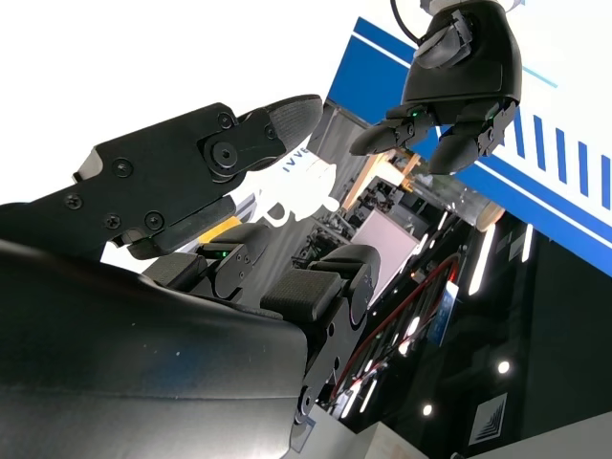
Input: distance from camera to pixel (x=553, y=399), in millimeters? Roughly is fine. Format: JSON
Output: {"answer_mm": 2441}
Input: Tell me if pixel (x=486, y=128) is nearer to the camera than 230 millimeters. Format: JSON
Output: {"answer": false}
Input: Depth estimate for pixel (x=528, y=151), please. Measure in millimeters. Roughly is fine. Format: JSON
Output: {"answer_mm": 998}
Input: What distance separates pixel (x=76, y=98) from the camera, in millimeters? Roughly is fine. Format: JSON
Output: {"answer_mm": 222}
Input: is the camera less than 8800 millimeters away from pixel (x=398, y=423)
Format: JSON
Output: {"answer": true}
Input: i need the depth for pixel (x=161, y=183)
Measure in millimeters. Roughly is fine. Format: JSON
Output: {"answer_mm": 78}
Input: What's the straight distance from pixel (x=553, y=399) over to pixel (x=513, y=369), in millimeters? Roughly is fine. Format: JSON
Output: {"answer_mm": 521}
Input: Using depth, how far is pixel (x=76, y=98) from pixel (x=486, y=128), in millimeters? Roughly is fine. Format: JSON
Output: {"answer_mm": 282}
